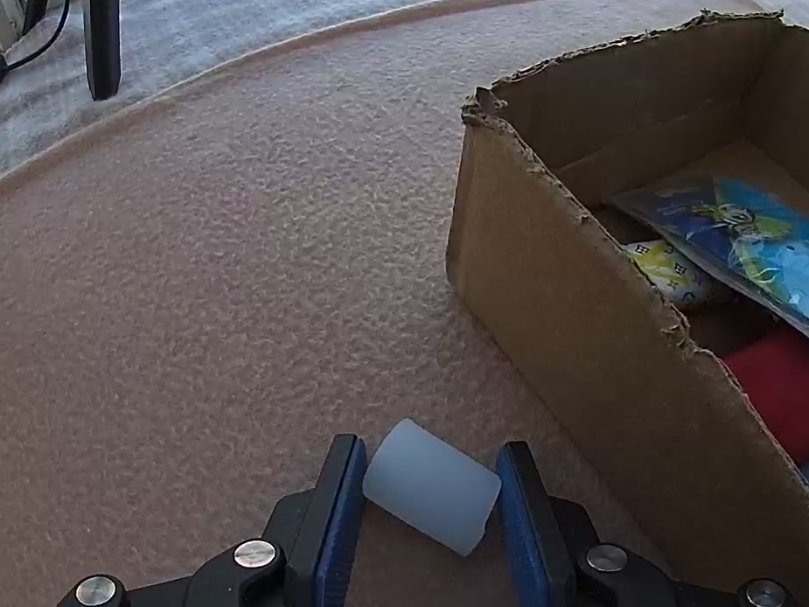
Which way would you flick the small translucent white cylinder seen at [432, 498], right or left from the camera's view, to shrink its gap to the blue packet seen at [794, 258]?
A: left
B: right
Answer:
B
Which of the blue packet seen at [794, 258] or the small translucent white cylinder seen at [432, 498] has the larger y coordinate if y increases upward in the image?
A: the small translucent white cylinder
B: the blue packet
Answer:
B
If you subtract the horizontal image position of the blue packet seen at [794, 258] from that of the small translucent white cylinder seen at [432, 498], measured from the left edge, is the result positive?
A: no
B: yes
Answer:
A
